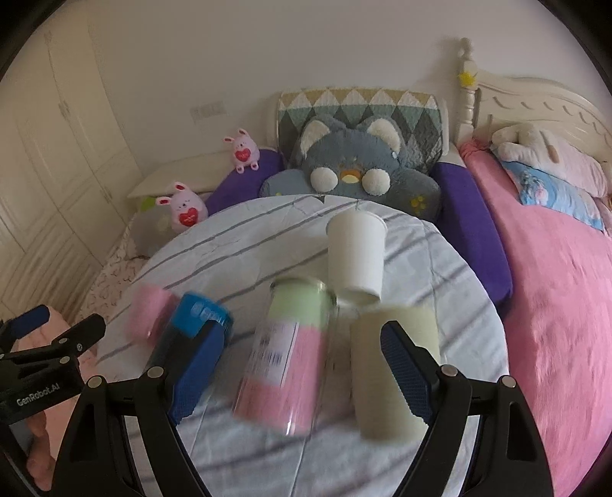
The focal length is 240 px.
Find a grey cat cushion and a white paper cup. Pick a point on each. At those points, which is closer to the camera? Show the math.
Grey cat cushion: pixel (351, 163), depth: about 73.7 cm
White paper cup: pixel (358, 260), depth: about 22.6 cm
Depths: 22.6 < 73.7
Answer: white paper cup
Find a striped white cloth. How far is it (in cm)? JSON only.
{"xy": [236, 253], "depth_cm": 33.7}
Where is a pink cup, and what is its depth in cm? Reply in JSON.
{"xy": [147, 315], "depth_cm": 22.6}
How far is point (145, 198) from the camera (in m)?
1.201
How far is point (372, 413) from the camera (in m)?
0.140
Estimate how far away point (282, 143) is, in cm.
90.2
